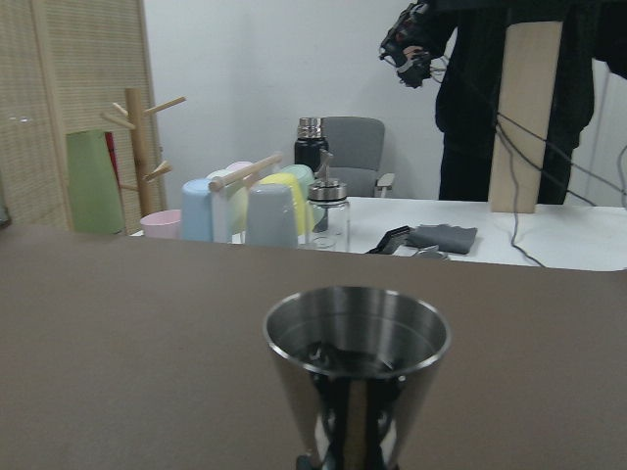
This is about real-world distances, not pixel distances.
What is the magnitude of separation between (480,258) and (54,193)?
4.306ft

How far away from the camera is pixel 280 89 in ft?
7.952

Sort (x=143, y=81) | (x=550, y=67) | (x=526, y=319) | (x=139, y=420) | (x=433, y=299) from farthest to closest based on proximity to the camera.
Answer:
(x=143, y=81) > (x=550, y=67) > (x=433, y=299) > (x=526, y=319) > (x=139, y=420)

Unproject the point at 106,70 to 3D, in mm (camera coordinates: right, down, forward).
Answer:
(-730, -589, 1597)

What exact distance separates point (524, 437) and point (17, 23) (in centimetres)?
154.0

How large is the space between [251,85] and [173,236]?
1.961 metres

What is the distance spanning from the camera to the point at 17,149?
124.9 cm

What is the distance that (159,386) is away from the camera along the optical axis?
0.301 meters

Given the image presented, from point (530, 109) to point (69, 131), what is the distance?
1.385 m

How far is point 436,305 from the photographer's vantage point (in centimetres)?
39.8

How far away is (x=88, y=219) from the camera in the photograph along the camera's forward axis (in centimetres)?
66.2

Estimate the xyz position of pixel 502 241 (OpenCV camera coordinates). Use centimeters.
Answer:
(35.4, 0.7, 85.7)

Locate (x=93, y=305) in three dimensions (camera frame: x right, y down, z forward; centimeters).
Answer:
(-20.1, 6.2, 41.5)

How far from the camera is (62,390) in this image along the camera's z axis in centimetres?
29.9

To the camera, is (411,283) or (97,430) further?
(411,283)

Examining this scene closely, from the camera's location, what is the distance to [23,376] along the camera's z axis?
0.315 meters

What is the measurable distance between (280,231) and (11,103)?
106.0 centimetres

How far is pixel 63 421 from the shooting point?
271mm

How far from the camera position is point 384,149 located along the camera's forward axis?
2.381 meters

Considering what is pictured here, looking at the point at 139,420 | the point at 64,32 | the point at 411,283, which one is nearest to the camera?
the point at 139,420

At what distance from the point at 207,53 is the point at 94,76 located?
1.017m

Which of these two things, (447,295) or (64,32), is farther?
(64,32)

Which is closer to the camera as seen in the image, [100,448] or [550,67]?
[100,448]
